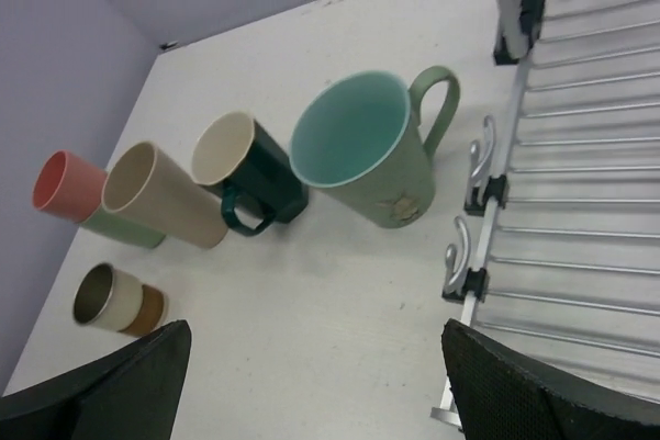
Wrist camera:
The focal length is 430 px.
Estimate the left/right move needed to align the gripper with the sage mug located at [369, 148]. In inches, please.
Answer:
Roughly 2.0 in to the right.
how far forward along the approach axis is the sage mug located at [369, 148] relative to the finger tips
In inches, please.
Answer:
10.3 in or so.
